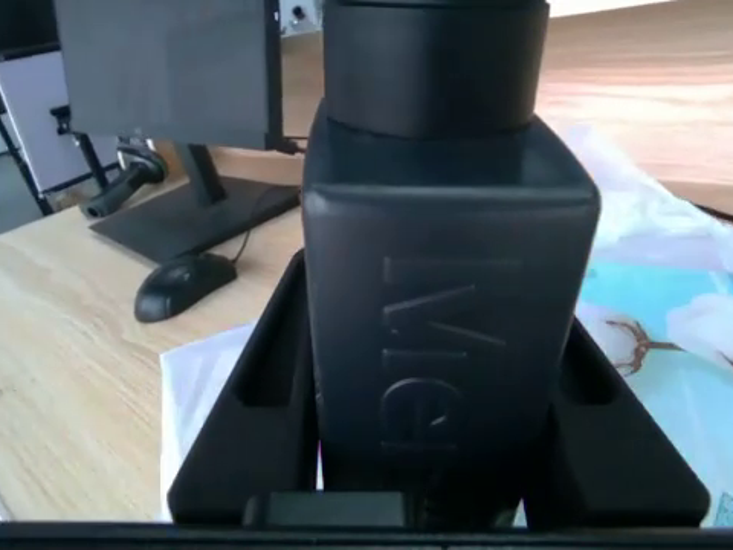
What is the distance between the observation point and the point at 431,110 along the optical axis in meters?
0.060

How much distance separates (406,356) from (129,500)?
25.2cm

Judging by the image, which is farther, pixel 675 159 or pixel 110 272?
pixel 110 272

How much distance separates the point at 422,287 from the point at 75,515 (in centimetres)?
27.9

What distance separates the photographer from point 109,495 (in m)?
0.261

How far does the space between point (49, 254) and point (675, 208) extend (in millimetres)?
644

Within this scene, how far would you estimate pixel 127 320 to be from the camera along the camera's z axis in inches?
16.77

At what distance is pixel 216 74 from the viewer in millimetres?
427

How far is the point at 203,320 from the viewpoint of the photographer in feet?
1.327

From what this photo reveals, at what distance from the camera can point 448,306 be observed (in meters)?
0.061

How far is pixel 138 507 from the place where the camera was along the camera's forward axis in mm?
251

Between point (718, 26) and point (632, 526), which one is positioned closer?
point (632, 526)

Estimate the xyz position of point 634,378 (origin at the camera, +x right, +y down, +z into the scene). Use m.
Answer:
(0.086, 0.033, 0.158)

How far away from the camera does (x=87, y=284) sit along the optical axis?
50.4 cm

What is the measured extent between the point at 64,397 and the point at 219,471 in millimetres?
336

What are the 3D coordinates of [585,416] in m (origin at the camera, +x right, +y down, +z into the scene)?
(0.034, 0.022, 0.076)

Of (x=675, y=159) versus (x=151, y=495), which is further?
(x=675, y=159)
